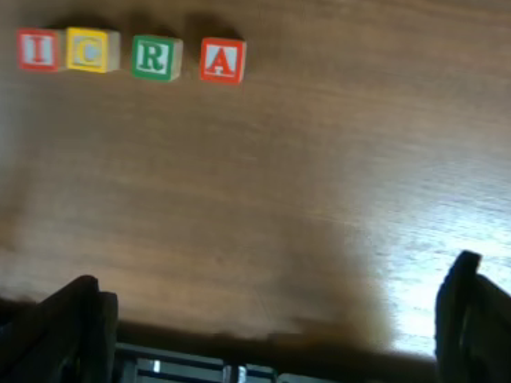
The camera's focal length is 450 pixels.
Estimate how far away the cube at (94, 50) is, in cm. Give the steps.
Actual span ~ 3.9 cm
Edge pixels: (66, 50), (120, 50)
Apparent span = 120 - 66 = 54 px
Depth = focal length * actual span / apparent span = 450 * 3.9 / 54 = 32.5 cm
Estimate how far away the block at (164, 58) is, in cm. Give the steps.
Actual span ~ 3.5 cm
Edge pixels: (134, 58), (182, 58)
Apparent span = 182 - 134 = 48 px
Depth = focal length * actual span / apparent span = 450 * 3.5 / 48 = 32.8 cm
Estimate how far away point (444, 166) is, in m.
0.365
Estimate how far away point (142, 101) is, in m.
0.370
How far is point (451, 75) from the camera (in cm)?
34.6
